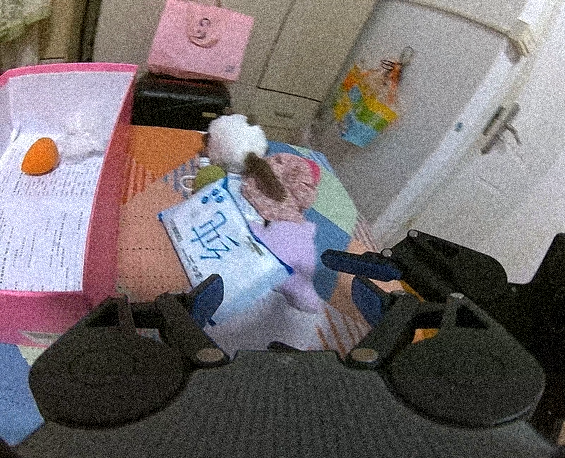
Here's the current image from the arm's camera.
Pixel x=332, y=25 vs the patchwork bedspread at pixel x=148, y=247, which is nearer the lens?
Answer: The patchwork bedspread at pixel x=148, y=247 is nearer the lens.
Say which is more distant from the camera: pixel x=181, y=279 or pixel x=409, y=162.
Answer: That's pixel x=409, y=162.
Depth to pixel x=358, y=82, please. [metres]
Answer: Maybe 0.841 m.
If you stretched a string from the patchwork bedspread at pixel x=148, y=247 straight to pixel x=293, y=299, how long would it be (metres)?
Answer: My estimate is 0.151 m.
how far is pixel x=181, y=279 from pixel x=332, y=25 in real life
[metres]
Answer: My estimate is 1.123 m.
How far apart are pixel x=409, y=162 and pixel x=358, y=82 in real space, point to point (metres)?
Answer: Around 0.347 m.
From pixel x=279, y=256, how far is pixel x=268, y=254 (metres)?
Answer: About 0.028 m.
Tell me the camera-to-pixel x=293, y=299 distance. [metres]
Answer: Depth: 0.250 m.
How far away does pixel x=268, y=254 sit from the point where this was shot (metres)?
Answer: Maybe 0.223 m.
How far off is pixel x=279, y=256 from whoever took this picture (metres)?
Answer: It's roughly 0.249 m from the lens.
